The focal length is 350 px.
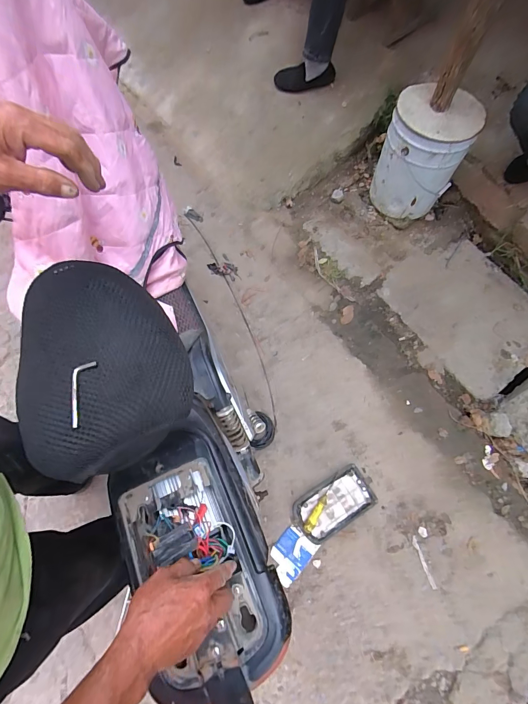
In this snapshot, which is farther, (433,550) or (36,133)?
(433,550)

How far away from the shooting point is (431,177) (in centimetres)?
133.9

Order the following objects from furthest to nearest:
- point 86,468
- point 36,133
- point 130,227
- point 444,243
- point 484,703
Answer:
point 444,243 → point 484,703 → point 130,227 → point 86,468 → point 36,133

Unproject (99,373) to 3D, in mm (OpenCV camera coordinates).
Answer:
(-200, 26, 422)

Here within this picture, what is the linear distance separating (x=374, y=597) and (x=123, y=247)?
1229 millimetres

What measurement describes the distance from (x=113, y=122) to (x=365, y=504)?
120.7 cm

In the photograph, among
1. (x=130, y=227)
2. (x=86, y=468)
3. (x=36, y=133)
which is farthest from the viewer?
(x=130, y=227)

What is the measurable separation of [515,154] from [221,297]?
1.386 metres

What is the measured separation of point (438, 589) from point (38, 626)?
1.123 meters

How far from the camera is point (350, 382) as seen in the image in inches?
51.37

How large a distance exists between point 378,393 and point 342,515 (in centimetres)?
44.6

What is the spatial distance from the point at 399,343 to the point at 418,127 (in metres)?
0.768

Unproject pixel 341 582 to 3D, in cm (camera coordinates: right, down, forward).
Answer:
(24.1, 71.8, 108.6)

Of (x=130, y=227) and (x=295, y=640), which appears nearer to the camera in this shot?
(x=130, y=227)

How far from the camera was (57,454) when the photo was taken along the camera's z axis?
391 millimetres

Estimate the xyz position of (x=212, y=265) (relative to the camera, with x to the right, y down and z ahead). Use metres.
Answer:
(-0.213, -0.357, 1.444)

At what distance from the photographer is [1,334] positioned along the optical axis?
1.334 m

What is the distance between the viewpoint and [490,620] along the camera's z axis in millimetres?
1081

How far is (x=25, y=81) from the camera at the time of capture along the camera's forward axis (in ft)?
1.803

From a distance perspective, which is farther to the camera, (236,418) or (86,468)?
(236,418)

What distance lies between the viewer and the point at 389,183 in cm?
142.6

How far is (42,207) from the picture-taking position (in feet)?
2.065

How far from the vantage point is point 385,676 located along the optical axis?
1021 millimetres
